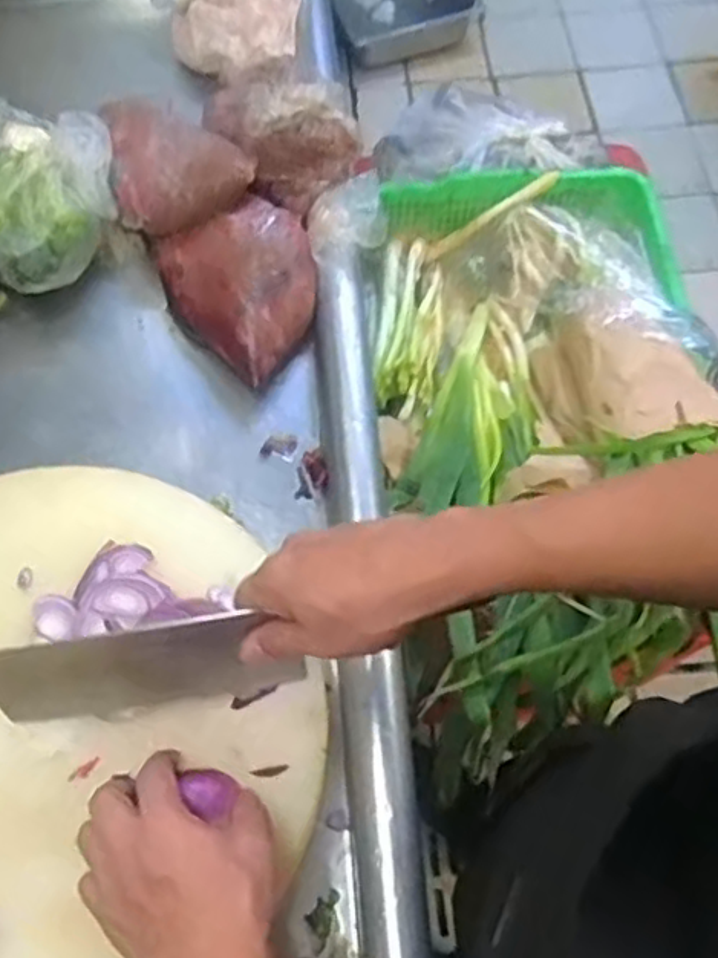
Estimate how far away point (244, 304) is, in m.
0.73
